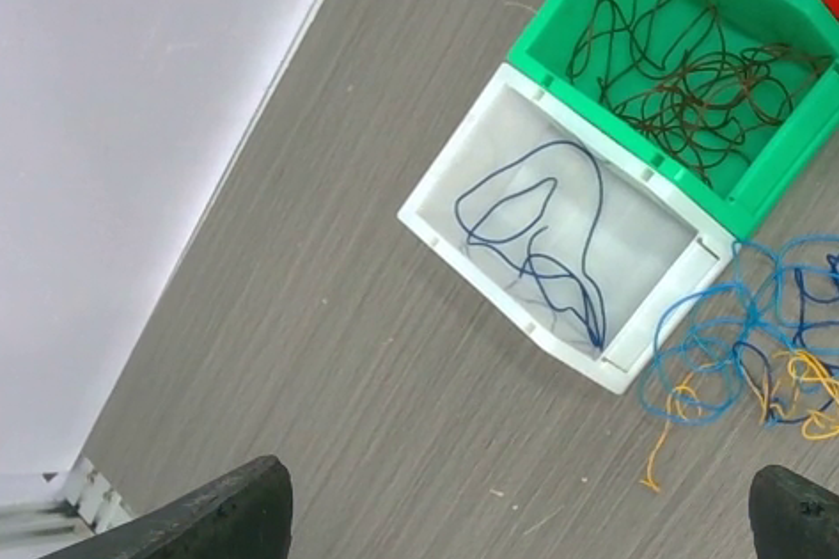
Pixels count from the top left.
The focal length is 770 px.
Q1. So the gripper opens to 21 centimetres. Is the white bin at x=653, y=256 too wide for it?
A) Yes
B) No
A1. B

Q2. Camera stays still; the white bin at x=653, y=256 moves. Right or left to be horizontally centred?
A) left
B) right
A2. A

